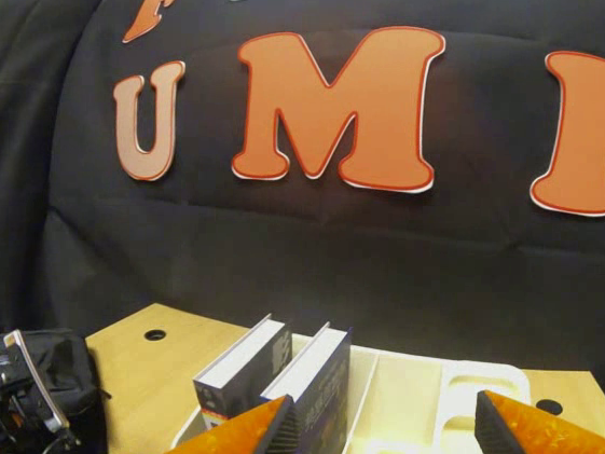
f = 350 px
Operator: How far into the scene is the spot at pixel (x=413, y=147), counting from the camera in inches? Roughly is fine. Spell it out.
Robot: Twenty inches
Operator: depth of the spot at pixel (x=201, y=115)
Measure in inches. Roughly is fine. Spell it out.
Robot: Twenty-six inches
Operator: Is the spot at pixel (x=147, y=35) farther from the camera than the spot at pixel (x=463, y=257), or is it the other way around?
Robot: The spot at pixel (x=147, y=35)
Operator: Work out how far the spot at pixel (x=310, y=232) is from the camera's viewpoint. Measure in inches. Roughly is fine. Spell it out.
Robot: Twenty-five inches
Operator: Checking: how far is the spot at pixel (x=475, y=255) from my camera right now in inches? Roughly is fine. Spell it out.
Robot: Twenty inches
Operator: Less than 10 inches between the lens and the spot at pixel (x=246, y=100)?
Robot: No
